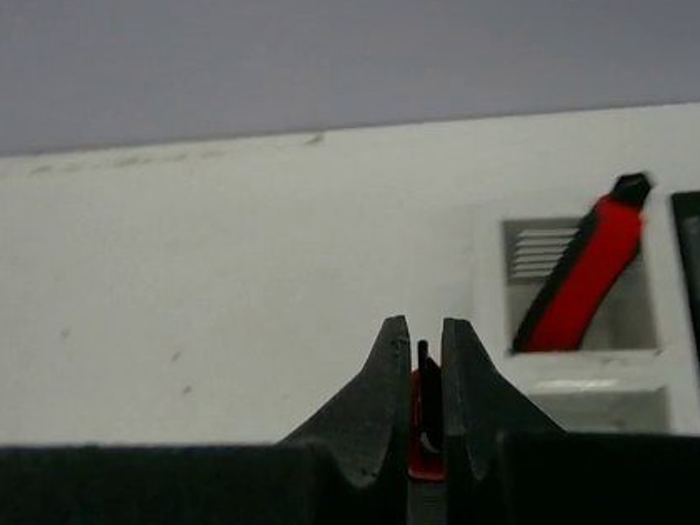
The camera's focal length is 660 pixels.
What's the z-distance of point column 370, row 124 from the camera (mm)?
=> 527 mm.
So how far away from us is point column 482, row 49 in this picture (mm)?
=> 443 mm.
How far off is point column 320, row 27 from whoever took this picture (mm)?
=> 432 mm.
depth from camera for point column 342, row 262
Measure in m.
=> 0.491 m.
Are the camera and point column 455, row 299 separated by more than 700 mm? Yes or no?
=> No.
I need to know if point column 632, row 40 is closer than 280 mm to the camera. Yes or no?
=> No.
